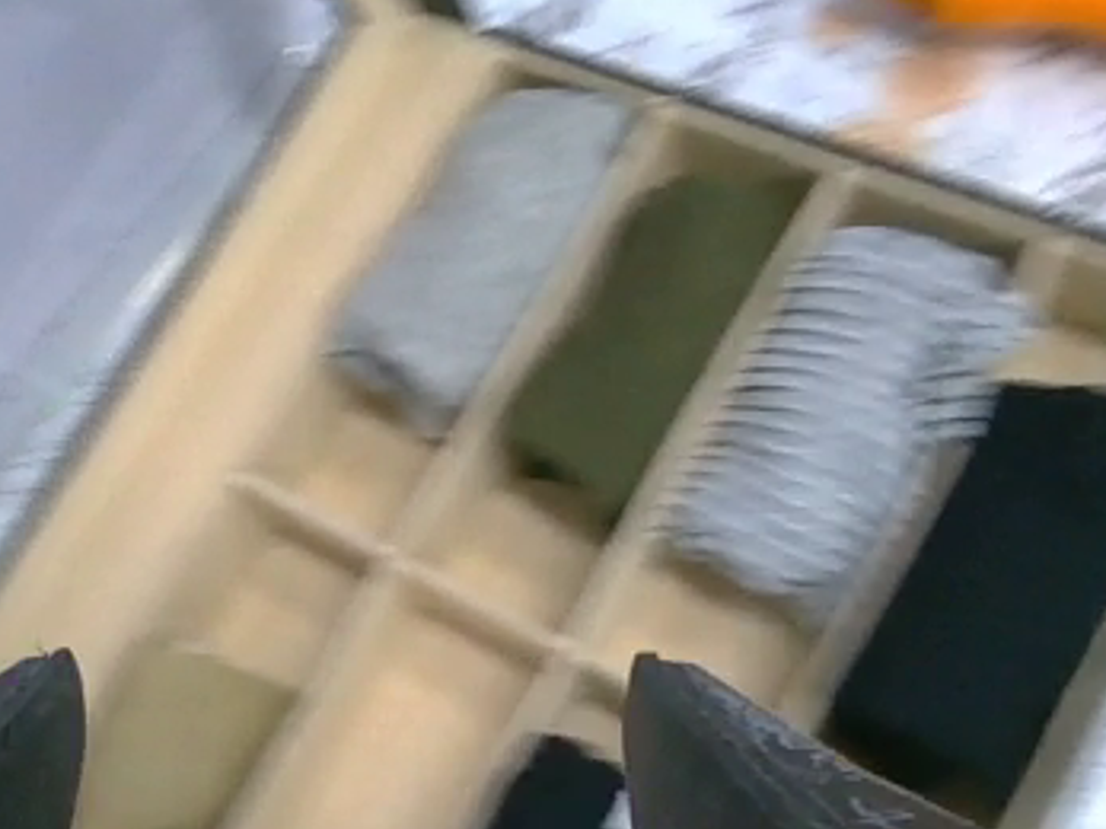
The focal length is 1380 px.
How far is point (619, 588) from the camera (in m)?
0.378
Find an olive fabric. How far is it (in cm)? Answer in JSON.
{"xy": [600, 396], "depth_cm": 38.7}
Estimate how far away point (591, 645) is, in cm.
37.3
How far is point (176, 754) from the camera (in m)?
0.391
